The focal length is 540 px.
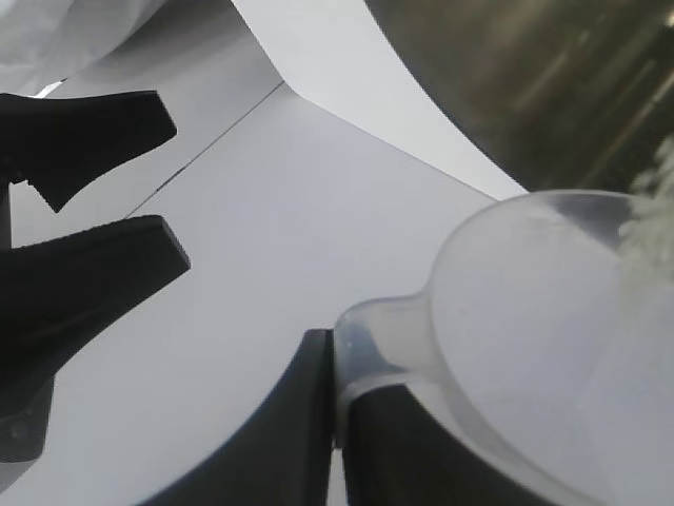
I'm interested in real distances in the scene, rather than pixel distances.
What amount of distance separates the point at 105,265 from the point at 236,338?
387 millimetres

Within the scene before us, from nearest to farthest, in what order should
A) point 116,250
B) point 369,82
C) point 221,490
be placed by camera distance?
point 221,490 < point 116,250 < point 369,82

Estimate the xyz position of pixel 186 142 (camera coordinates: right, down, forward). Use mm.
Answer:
(-221, -136, 771)

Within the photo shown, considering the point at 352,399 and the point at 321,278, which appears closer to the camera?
the point at 352,399

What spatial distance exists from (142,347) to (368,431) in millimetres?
562

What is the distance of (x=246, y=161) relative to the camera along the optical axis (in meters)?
0.71

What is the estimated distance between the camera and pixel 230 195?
0.68 metres

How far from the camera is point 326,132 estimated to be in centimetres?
67.0

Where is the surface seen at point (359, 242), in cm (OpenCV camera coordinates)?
(1.6, 0.4, 53.8)

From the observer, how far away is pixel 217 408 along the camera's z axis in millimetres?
498

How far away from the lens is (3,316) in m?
0.15

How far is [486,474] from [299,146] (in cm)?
63.4

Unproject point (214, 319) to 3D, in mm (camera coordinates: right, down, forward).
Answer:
(-135, 84, 569)

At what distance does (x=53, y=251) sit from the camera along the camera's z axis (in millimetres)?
157

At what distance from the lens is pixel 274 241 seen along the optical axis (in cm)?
60.0

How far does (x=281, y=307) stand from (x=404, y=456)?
18.56 inches

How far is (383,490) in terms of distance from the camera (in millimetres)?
63

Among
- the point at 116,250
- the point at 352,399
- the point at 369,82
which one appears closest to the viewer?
the point at 352,399

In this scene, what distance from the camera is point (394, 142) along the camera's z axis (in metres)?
0.56

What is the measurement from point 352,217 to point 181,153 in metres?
0.32

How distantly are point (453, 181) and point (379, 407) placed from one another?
0.45 m

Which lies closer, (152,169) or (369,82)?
(369,82)

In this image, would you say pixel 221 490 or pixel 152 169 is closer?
pixel 221 490
